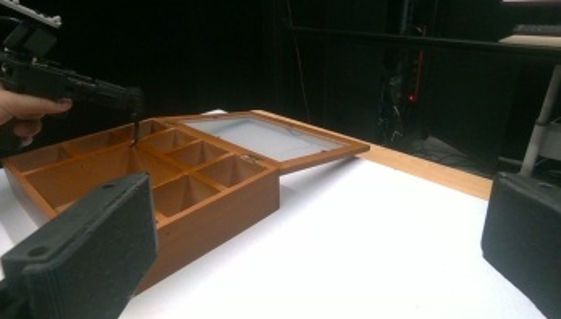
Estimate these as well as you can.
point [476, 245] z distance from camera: 13.1 in
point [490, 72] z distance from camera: 67.8 in
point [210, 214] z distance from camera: 12.5 in
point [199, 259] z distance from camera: 12.5 in
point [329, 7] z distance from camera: 54.8 in
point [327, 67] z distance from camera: 60.8 in
